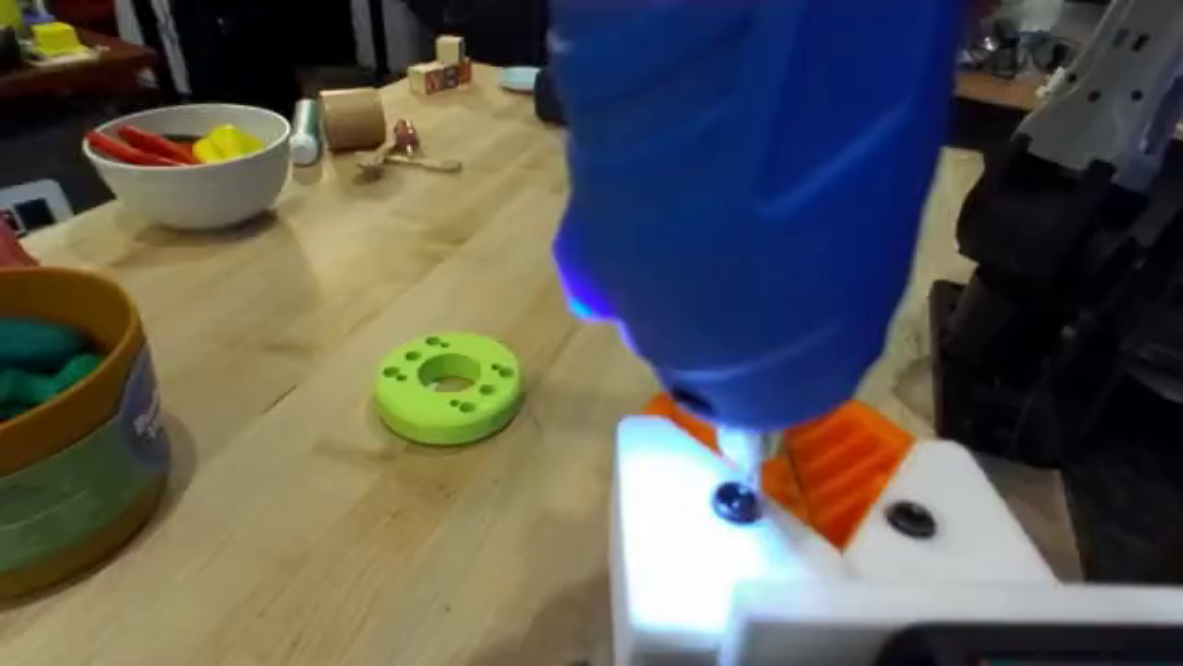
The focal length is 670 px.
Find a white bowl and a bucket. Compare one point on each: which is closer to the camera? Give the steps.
White bowl: at (195, 169), depth: about 49.9 cm
Bucket: at (65, 435), depth: about 26.6 cm
Depths: 26.6 < 49.9
Closer: bucket
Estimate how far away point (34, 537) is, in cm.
27.7
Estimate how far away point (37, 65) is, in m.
1.225
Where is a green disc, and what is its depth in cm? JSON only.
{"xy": [448, 387], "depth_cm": 42.4}
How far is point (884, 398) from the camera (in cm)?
45.0
